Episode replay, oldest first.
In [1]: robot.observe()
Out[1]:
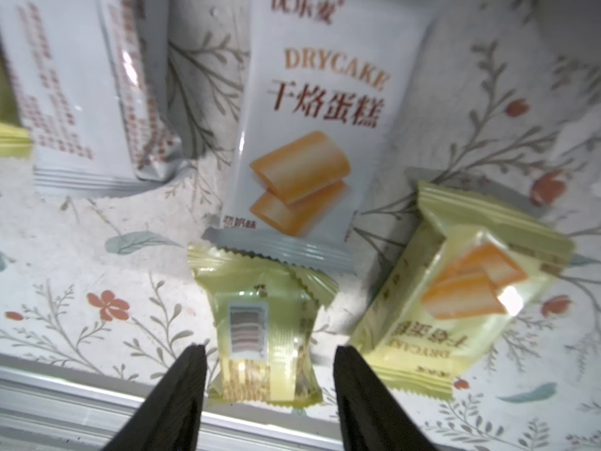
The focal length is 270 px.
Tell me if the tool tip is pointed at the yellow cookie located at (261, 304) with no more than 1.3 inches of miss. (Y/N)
Y

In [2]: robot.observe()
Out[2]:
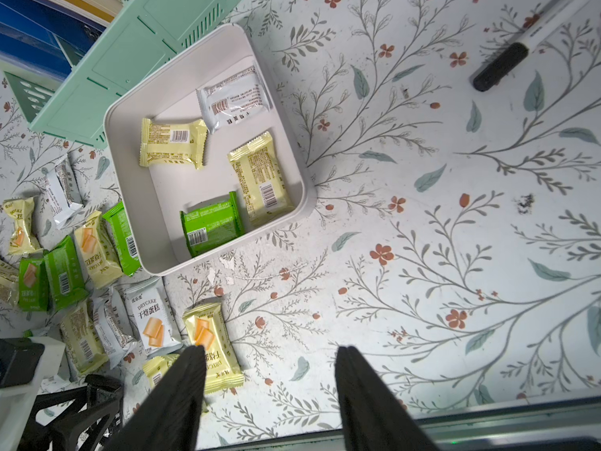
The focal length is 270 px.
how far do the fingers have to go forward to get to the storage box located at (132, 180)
About 8.8 inches, forward only.

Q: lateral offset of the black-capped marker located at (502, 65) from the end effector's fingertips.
Roughly 7.5 inches right.

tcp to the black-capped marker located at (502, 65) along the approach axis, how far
Approximately 7.4 inches.

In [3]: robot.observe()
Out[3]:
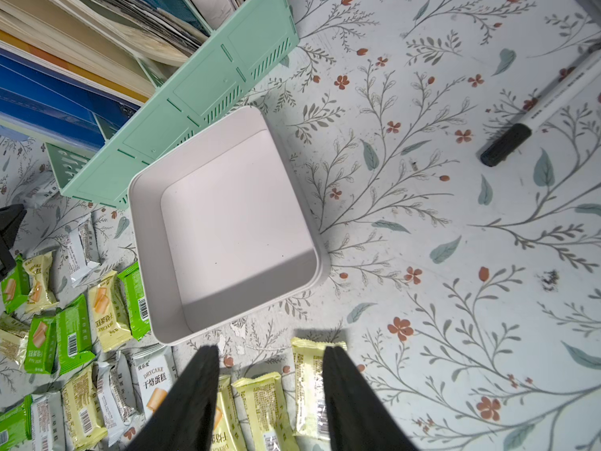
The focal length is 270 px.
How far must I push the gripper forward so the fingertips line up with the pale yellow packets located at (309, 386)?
3.6 inches more.

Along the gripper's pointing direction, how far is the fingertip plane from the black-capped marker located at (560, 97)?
That'd be 7.0 inches.

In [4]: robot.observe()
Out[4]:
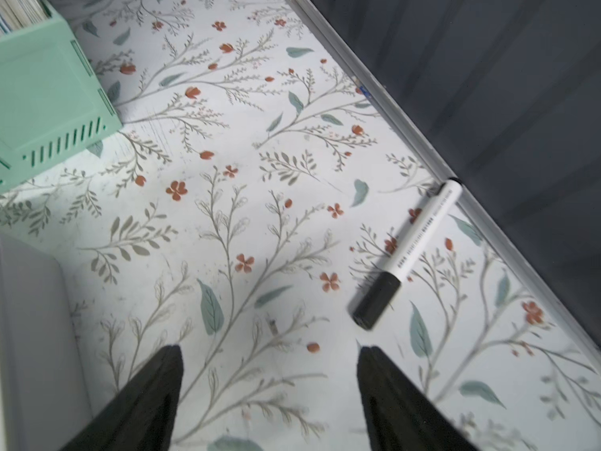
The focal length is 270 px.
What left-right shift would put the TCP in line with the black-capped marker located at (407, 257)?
Should be 3.8 inches right.

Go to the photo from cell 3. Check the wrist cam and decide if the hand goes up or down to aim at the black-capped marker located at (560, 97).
Up.

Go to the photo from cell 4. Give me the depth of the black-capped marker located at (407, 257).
That's 7.6 inches.

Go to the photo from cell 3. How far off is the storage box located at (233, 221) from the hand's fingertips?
Around 9.3 inches to the storage box located at (233, 221).

